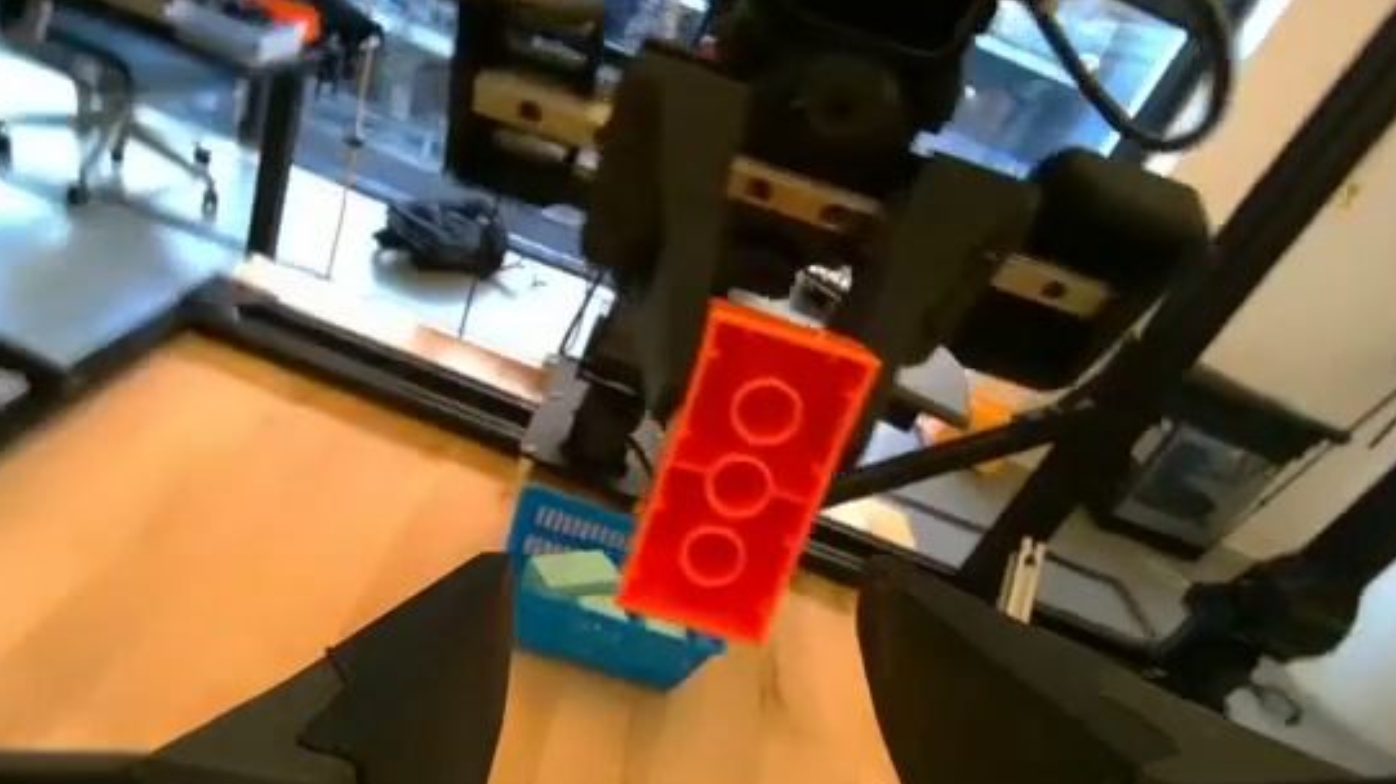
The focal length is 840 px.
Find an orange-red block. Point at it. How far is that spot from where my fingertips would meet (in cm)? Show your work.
Where the fingertips would meet: pixel (689, 595), depth ≈ 11.0 cm
Orange-red block: pixel (785, 375), depth ≈ 14.4 cm
Ahead = object depth - fingertip depth = 14.4 - 11.0 = 3.4 cm
Right of the fingertips ≈ 2.0 cm
Down from the fingertips ≈ -3.2 cm
Total distance = √(ahead² + right² + down²) = √(3.4² + 2.0² + (-3.2)²) = 5.1 cm
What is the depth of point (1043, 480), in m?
0.681
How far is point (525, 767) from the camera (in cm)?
47.6
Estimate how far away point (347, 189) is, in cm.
300.8
